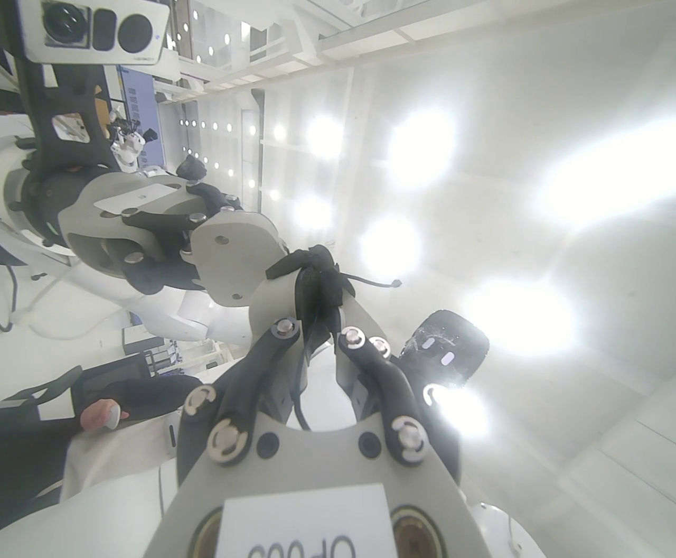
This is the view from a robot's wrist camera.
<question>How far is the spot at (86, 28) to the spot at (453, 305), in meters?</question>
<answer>Looks like 4.66 meters.</answer>
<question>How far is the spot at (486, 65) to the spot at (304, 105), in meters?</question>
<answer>Looks like 3.15 meters.</answer>
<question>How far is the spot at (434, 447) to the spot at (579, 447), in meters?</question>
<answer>Looks like 5.64 meters.</answer>
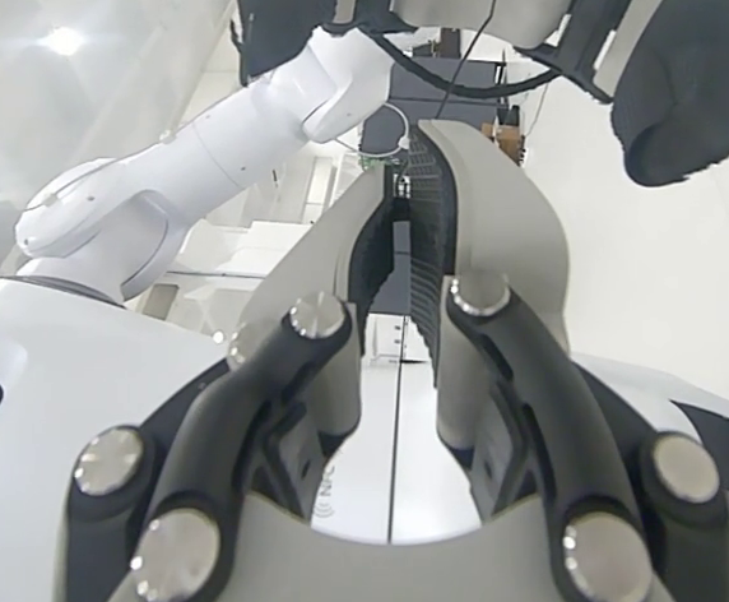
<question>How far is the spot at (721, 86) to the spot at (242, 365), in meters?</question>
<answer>Looks like 0.13 meters.</answer>
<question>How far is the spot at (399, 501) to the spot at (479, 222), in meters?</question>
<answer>Looks like 0.31 meters.</answer>
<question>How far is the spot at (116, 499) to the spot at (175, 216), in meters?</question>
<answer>Looks like 0.54 meters.</answer>
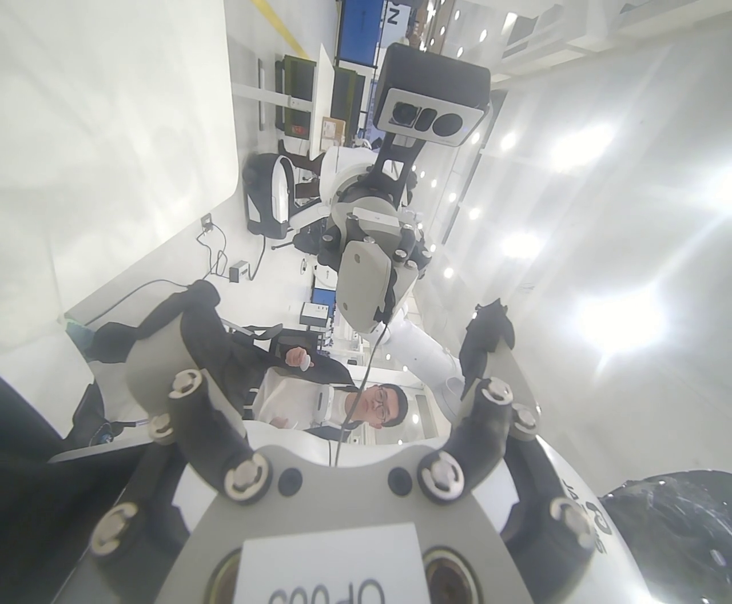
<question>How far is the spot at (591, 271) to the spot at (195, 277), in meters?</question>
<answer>Looks like 4.62 meters.</answer>
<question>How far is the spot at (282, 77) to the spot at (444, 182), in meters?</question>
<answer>Looks like 4.49 meters.</answer>
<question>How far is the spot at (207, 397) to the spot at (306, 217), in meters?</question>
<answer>Looks like 2.62 meters.</answer>
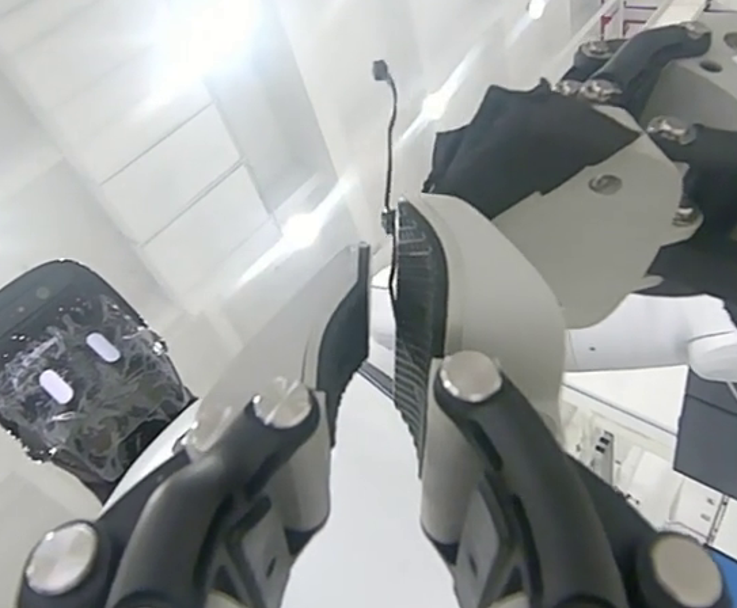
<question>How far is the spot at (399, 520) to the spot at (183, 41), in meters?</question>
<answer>Looks like 4.84 meters.</answer>
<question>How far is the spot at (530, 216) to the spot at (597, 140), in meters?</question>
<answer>Looks like 0.02 meters.</answer>
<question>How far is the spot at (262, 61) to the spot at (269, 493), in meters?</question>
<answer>Looks like 5.50 meters.</answer>
